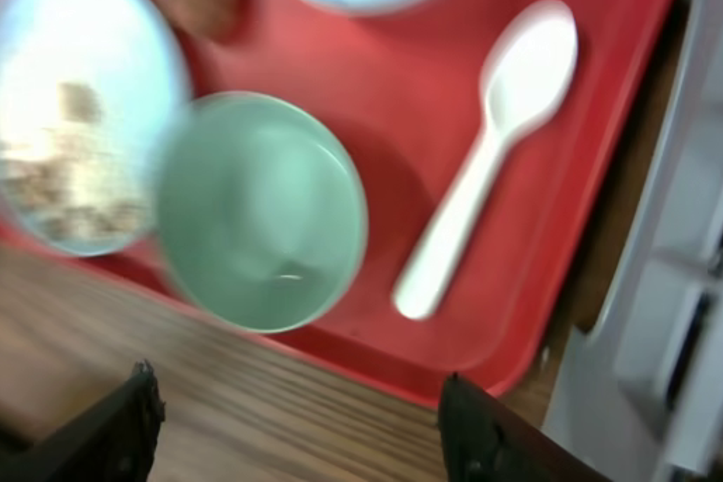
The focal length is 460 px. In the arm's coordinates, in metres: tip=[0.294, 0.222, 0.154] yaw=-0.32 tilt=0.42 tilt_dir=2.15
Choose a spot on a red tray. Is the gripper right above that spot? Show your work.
Red tray: pixel (416, 104)
Spot straight below the gripper: (398, 244)
Error right in the image ≈ 0.005 m
Error up in the image ≈ 0.073 m
Image right, in the arm's axes = (cos(yaw), sin(yaw)) = (cos(-0.32), sin(-0.32)) = (0.949, -0.315)
Image up, in the arm's axes = (-sin(yaw), cos(yaw)) = (0.315, 0.949)
Move = error right * image right + error up * image up = 0.005 * (0.949, -0.315) + 0.073 * (0.315, 0.949) = (0.028, 0.068) m
New position = tip + move = (0.294, 0.222) + (0.028, 0.068) = (0.322, 0.290) m
Distance to move = sqrt(0.028^2 + 0.068^2) = 0.074 m
Lined up (within 0.02 m)? 0.074 >= 0.02, so no
